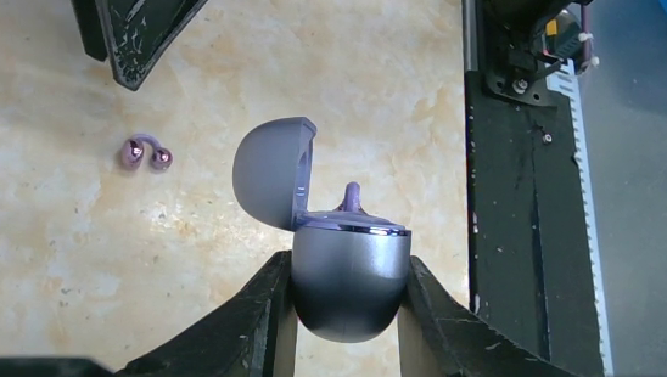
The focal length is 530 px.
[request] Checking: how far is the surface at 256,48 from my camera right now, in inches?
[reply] 15.4 inches
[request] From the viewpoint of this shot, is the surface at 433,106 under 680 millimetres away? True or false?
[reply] true
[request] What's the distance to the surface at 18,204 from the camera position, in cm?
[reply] 29.4 centimetres
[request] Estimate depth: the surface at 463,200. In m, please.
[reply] 0.414 metres
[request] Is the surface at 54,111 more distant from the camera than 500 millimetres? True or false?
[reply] false
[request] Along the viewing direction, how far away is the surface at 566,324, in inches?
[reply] 15.8 inches
